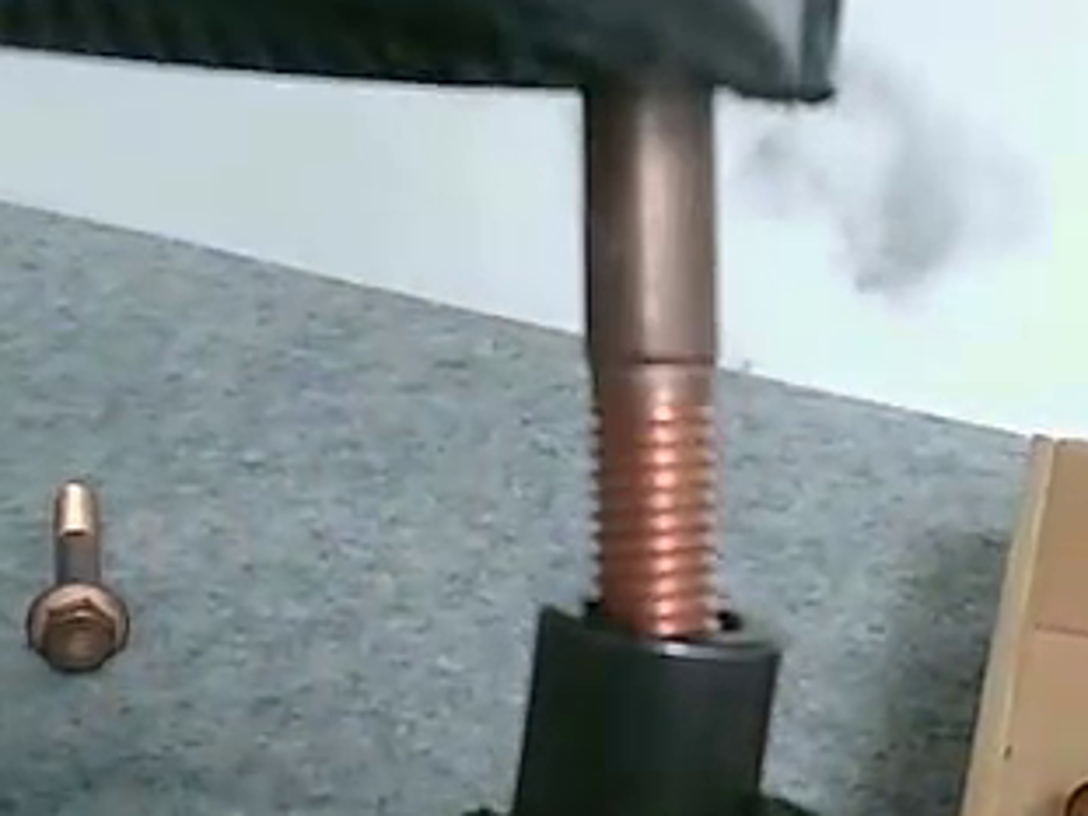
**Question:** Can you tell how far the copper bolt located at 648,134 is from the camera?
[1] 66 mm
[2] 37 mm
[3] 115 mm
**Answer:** [3]

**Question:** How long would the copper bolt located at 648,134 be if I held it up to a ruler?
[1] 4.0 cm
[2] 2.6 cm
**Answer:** [1]

